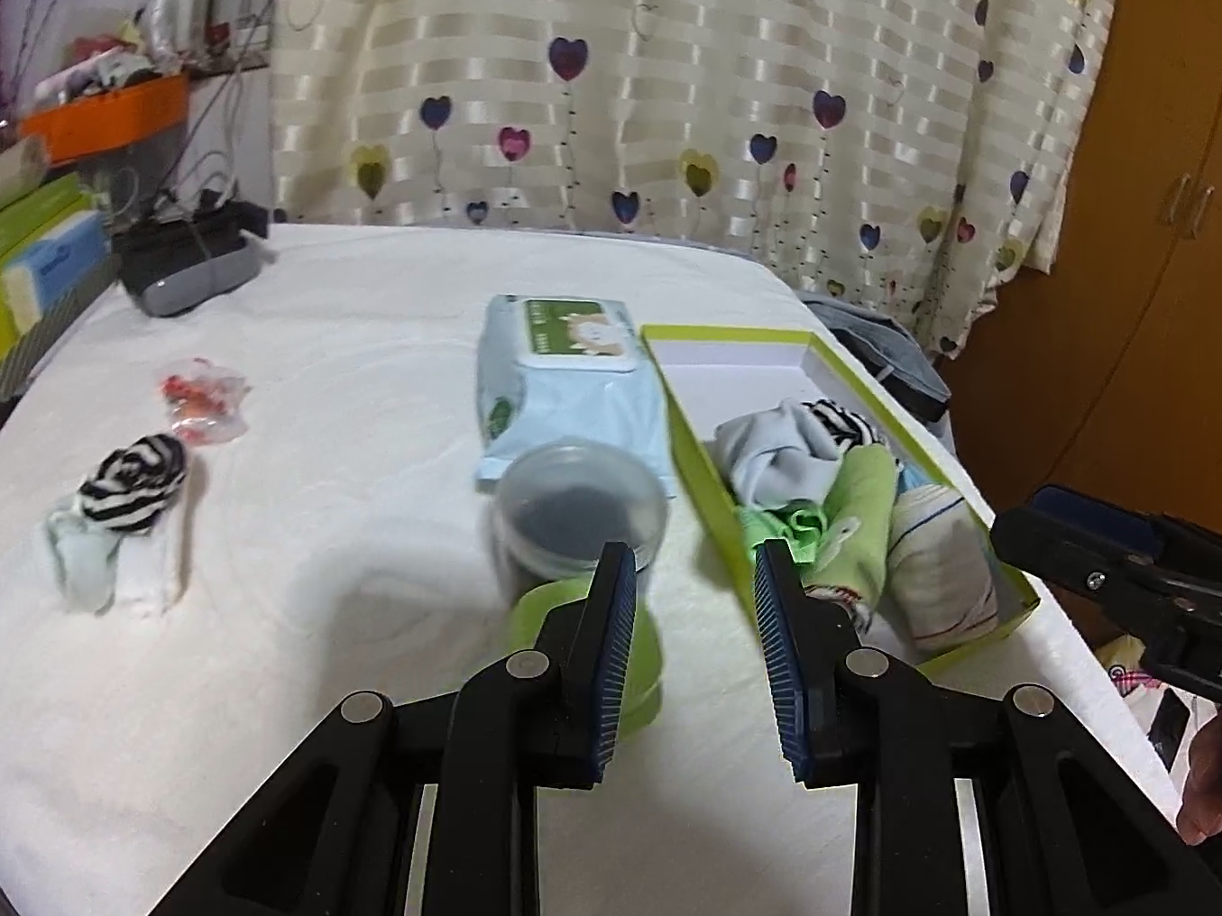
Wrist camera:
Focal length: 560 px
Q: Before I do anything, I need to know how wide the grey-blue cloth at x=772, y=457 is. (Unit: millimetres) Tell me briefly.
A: The grey-blue cloth at x=772, y=457 is approximately 54 mm in width.
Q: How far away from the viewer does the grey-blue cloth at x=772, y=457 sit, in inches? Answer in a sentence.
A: Measured from the camera, the grey-blue cloth at x=772, y=457 is 10 in away.
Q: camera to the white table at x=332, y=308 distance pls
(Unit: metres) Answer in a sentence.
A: From the viewpoint of this photo, the white table at x=332, y=308 is 0.38 m away.
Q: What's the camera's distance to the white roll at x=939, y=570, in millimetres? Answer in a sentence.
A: The camera sees the white roll at x=939, y=570 at a depth of 235 mm.
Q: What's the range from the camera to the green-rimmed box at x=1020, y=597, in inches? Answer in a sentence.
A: The camera is separated from the green-rimmed box at x=1020, y=597 by 10 in.
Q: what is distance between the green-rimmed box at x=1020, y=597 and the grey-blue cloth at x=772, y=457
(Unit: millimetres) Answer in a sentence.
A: The green-rimmed box at x=1020, y=597 and the grey-blue cloth at x=772, y=457 sit about 169 mm from each other.
